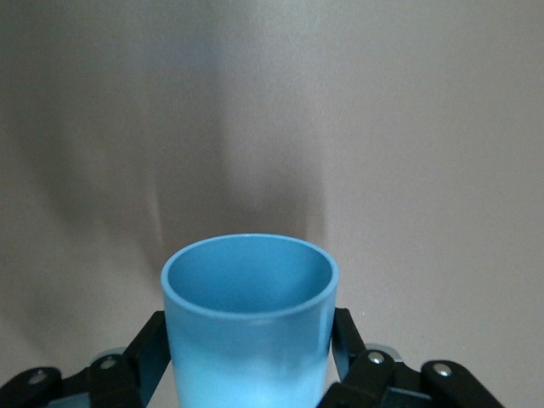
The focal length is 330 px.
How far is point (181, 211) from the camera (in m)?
0.174
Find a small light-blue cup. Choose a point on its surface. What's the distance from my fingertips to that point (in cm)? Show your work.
Where the fingertips would meet: pixel (252, 325), depth ≈ 16.4 cm
Small light-blue cup: pixel (250, 297), depth ≈ 17.0 cm
Forward = object depth - fingertip depth = 17.0 - 16.4 = 0.6 cm
Right of the fingertips ≈ -0.1 cm
Down from the fingertips ≈ -1.2 cm
Total distance = √(forward² + right² + down²) = √(0.6² + (-0.1)² + (-1.2)²) = 1.3 cm
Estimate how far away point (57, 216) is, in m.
0.169
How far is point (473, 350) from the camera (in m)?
0.205
